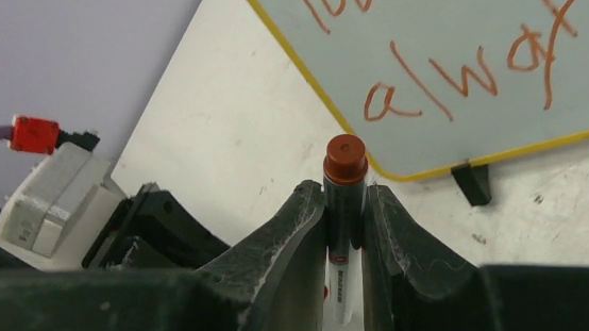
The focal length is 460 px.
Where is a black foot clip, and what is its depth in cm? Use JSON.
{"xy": [471, 177], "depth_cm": 28.4}
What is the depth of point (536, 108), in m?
0.256
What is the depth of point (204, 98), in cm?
60.6
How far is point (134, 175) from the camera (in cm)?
65.5
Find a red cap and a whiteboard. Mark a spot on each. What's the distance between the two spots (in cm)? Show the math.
Red cap: at (346, 166), depth ~ 10.6 cm
Whiteboard: at (531, 15), depth ~ 22.4 cm
Difference in the image plane ~ 11.0 cm
Depth difference = 22.4 - 10.6 = 11.8 cm
Straight-line distance = sqrt(difference in the image plane**2 + depth difference**2) = sqrt(11.0**2 + 11.8**2) = 16.1 cm
